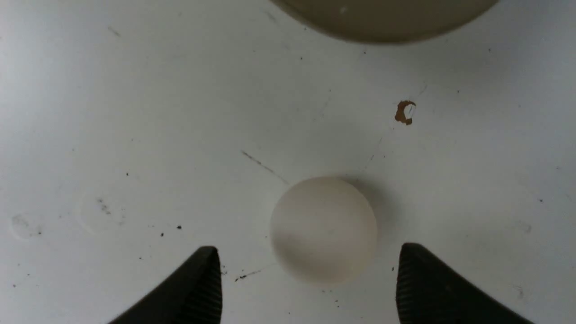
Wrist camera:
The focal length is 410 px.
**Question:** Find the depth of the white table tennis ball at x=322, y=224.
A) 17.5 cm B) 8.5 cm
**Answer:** A)

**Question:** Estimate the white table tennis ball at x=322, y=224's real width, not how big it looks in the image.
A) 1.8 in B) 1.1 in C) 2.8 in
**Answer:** A)

